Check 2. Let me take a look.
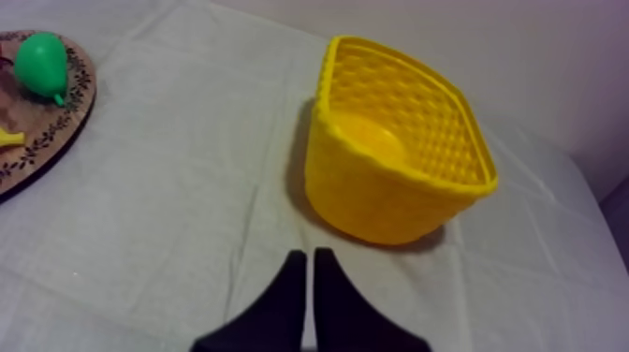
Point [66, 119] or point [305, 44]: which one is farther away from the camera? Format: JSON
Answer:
{"answer": "point [305, 44]"}
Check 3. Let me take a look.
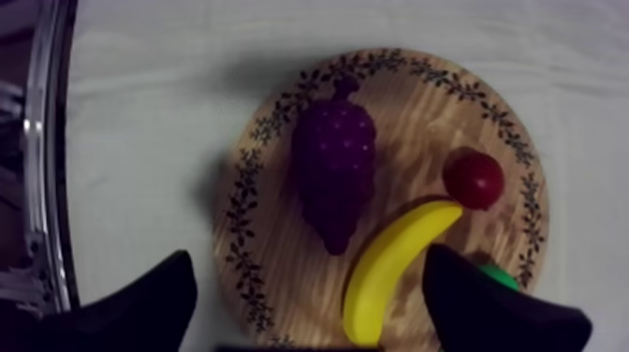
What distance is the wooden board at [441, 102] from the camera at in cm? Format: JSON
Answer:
{"answer_cm": 31.7}
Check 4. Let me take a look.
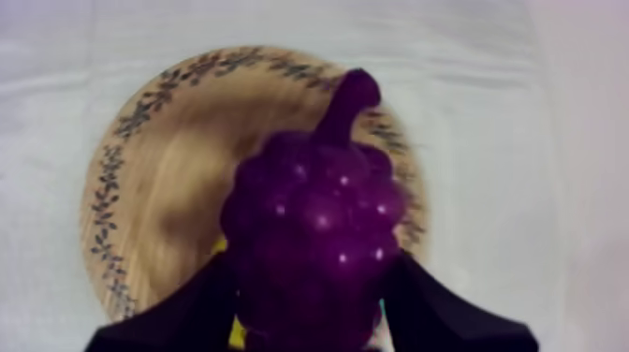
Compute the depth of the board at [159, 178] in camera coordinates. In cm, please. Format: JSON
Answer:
{"answer_cm": 29.0}
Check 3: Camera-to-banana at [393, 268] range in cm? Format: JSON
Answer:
{"answer_cm": 27.6}
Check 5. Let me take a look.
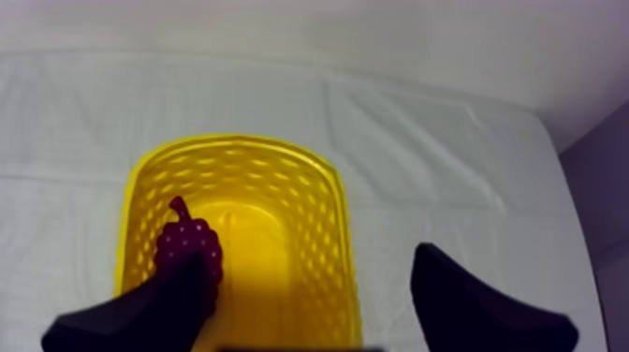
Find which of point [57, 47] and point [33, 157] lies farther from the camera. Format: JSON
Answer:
{"answer": "point [57, 47]"}
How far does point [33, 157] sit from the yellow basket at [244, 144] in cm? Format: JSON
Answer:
{"answer_cm": 28.9}
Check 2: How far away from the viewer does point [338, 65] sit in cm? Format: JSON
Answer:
{"answer_cm": 42.6}
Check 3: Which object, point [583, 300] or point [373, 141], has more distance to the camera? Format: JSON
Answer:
{"answer": "point [583, 300]"}
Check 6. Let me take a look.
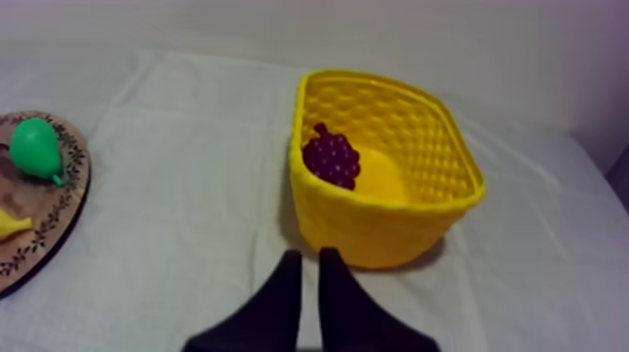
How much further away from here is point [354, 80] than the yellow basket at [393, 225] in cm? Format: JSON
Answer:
{"answer_cm": 15.4}
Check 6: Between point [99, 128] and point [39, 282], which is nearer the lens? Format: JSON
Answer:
{"answer": "point [39, 282]"}
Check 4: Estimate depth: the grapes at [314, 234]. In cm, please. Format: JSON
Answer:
{"answer_cm": 10.4}
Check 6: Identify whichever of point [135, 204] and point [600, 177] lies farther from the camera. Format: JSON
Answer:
{"answer": "point [600, 177]"}
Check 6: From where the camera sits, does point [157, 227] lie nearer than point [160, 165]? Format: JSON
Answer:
{"answer": true}
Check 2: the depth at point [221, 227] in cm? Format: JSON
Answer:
{"answer_cm": 30.9}
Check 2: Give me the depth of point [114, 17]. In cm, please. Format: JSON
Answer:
{"answer_cm": 46.4}
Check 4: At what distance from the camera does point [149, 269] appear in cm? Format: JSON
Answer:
{"answer_cm": 27.9}
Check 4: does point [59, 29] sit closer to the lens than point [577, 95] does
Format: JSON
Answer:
{"answer": true}
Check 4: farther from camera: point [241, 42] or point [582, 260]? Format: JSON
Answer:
{"answer": "point [582, 260]"}
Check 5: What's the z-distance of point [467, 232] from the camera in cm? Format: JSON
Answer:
{"answer_cm": 47.4}
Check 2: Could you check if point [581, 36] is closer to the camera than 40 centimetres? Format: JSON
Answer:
{"answer": false}
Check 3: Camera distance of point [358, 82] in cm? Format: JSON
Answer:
{"answer_cm": 30.6}
